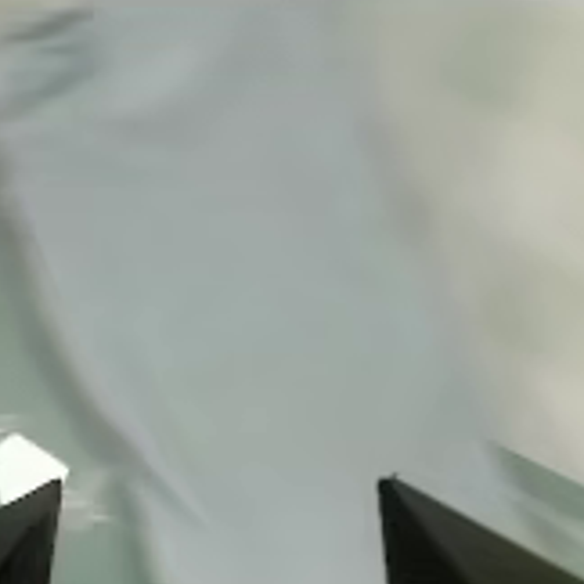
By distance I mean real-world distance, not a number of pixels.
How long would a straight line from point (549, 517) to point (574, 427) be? Around 4.3 centimetres.
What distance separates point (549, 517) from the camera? Around 36.3 centimetres.
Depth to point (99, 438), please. Around 43.7 centimetres.
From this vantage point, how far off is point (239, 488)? Around 41.2 centimetres.
